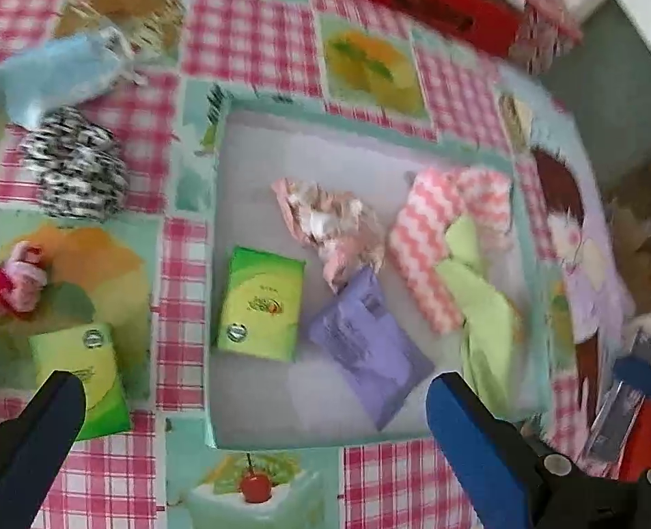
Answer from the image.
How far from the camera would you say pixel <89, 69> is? 239 millimetres
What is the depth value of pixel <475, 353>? 316 millimetres
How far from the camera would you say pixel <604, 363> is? 425 millimetres
